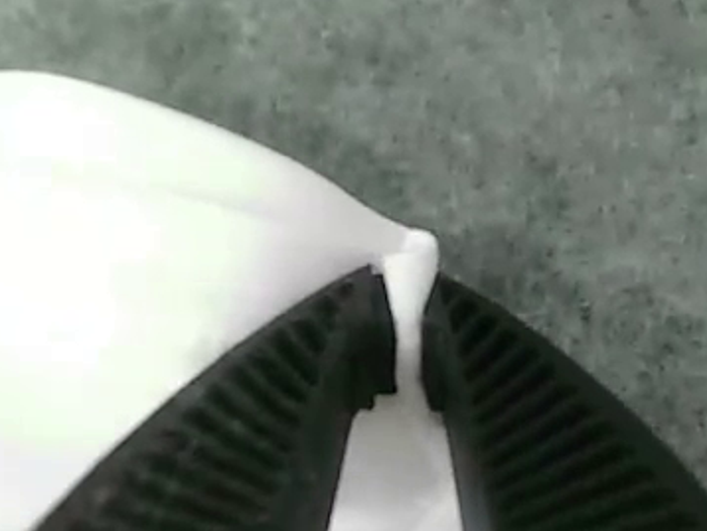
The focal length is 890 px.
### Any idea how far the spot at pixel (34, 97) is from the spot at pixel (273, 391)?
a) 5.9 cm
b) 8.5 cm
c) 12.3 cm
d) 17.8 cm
a

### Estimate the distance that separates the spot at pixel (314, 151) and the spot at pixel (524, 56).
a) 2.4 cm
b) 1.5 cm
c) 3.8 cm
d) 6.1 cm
c

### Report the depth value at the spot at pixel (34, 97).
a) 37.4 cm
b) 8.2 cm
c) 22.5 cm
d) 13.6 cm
d

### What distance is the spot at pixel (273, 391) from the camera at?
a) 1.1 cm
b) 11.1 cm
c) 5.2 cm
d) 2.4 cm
b

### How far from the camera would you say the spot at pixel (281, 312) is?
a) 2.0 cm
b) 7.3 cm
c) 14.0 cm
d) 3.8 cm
c

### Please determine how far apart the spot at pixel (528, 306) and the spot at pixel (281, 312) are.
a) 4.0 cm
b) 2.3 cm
a

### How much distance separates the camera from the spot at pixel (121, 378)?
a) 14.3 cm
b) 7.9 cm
a

